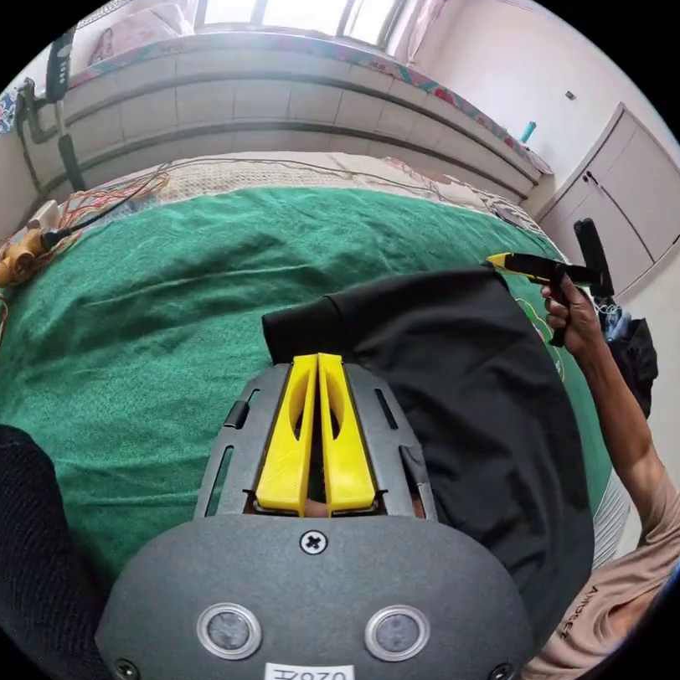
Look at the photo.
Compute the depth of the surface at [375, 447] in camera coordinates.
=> 7.5 cm
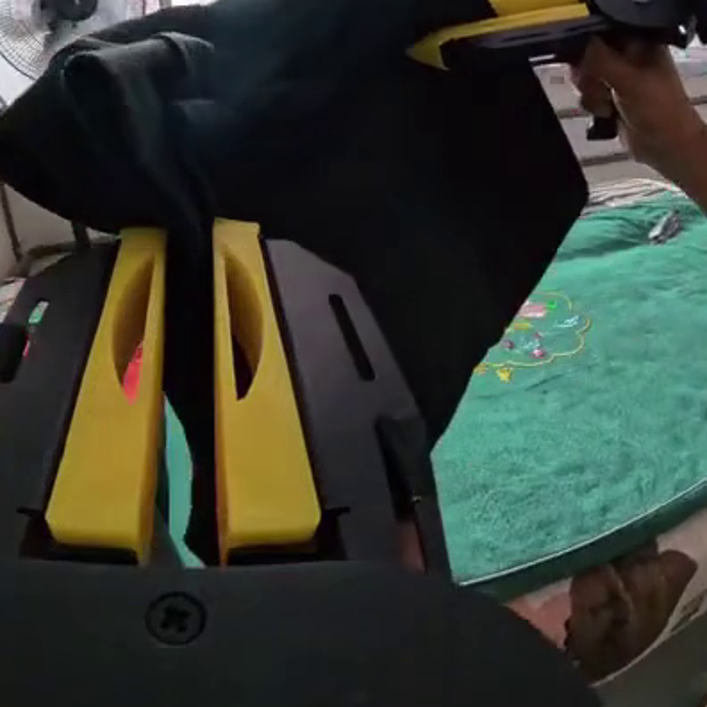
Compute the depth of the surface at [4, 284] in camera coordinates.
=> 135.4 cm
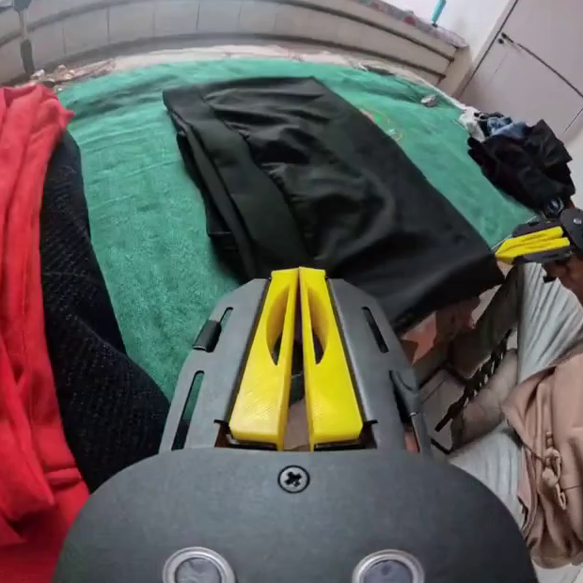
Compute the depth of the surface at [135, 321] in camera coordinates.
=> 24.4 cm
